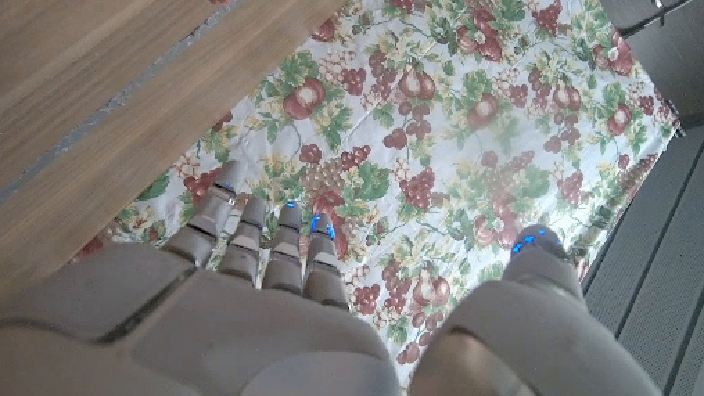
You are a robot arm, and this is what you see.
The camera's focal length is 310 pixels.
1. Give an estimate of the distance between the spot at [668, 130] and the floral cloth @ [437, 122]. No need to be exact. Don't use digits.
Seventy-four centimetres
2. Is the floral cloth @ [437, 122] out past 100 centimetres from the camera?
No
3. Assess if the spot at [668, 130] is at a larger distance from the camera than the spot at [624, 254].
No
